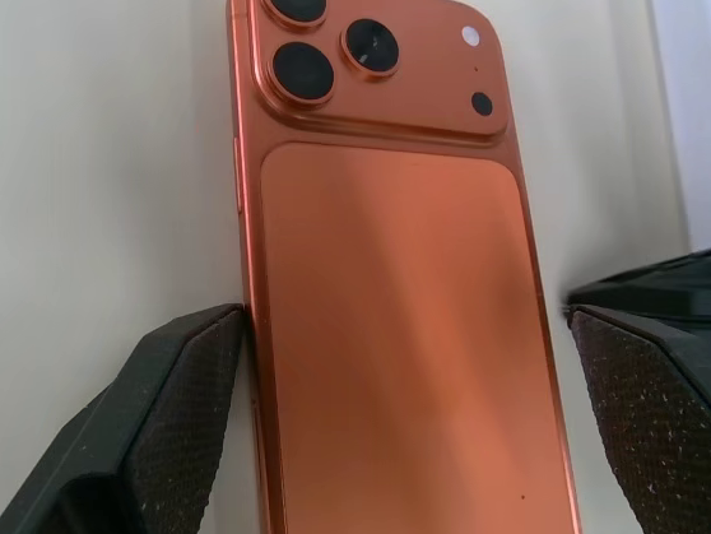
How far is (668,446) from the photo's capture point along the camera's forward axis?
69mm

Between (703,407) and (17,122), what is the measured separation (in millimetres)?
119

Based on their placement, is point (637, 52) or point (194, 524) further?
point (637, 52)

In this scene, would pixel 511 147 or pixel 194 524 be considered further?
pixel 511 147

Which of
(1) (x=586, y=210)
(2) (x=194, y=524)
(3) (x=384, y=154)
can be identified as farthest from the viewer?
(1) (x=586, y=210)

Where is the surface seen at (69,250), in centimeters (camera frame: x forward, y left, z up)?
(9.2, 5.3, 0.3)

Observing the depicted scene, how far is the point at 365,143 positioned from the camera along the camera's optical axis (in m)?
0.105

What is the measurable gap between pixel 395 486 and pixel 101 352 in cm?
6.1

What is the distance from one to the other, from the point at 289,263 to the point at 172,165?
0.113 ft

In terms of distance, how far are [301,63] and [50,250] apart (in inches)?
2.33

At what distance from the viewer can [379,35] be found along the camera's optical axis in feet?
0.361

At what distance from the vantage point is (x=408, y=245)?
0.106 meters

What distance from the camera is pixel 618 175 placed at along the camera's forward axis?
0.171 m

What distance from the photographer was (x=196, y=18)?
0.112 meters

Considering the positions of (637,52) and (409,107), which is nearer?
(409,107)

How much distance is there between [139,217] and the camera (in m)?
0.099

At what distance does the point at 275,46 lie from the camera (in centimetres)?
10.0

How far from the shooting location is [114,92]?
3.98 inches

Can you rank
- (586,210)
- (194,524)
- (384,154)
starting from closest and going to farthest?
1. (194,524)
2. (384,154)
3. (586,210)

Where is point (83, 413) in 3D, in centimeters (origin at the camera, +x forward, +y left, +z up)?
(6.5, 3.5, -1.9)

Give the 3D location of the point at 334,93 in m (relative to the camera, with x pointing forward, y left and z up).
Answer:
(0.103, 0.004, 0.035)

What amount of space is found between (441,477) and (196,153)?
3.30 inches
